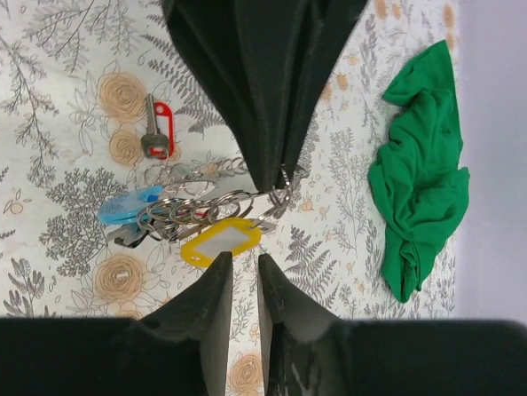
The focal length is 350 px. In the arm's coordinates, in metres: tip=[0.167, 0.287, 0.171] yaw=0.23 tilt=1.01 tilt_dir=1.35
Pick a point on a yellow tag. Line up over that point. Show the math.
Yellow tag: pixel (222, 241)
Spot straight below the gripper: (205, 253)
Gap right in the picture ≈ 0.003 m
Gap up in the picture ≈ 0.007 m
Picture right, in the arm's axes = (cos(yaw), sin(yaw)) = (cos(0.23), sin(0.23)) = (0.974, 0.228)
Picture up, in the arm's axes = (-sin(yaw), cos(yaw)) = (-0.228, 0.974)
Move = gap right * picture right + gap up * picture up = 0.003 * (0.974, 0.228) + 0.007 * (-0.228, 0.974) = (0.001, 0.008) m
New position = tip + move = (0.167, 0.287) + (0.001, 0.008) = (0.168, 0.295) m
Length of the move = sqrt(0.001^2 + 0.008^2) = 0.008 m
Lined up before moving (within 0.02 m)? 0.008 < 0.02, so yes
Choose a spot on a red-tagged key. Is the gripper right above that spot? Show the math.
Red-tagged key: pixel (156, 130)
Spot straight below the gripper: (205, 253)
Gap right in the picture ≈ 0.019 m (measured in the arm's xy plane; from this camera angle, the point appears left of the landing spot)
Gap up in the picture ≈ 0.090 m
Picture right, in the arm's axes = (cos(yaw), sin(yaw)) = (cos(0.23), sin(0.23)) = (0.974, 0.228)
Picture up, in the arm's axes = (-sin(yaw), cos(yaw)) = (-0.228, 0.974)
Move = gap right * picture right + gap up * picture up = 0.019 * (0.974, 0.228) + 0.090 * (-0.228, 0.974) = (-0.002, 0.092) m
New position = tip + move = (0.167, 0.287) + (-0.002, 0.092) = (0.165, 0.379) m
Length of the move = sqrt((-0.002)^2 + 0.092^2) = 0.092 m
Lined up (within 0.02 m)? 0.092 >= 0.02, so no
